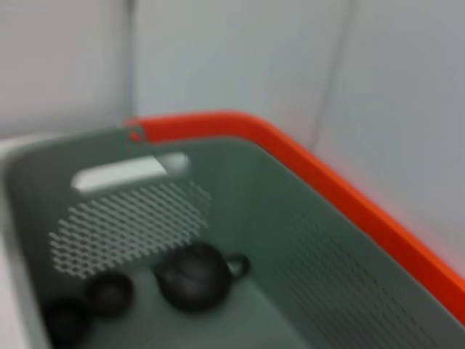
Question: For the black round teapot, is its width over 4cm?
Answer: yes

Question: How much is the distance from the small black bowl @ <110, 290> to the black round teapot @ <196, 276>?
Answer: approximately 9.1cm

